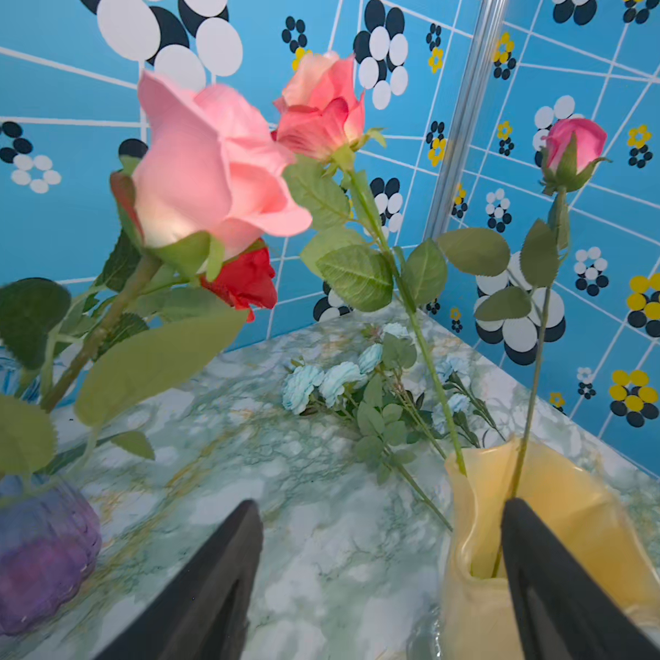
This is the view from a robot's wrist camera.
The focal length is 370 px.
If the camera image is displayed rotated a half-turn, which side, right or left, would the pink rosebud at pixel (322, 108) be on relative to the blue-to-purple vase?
left
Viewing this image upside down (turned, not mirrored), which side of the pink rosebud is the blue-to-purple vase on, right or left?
right
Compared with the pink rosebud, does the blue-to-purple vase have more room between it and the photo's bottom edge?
no
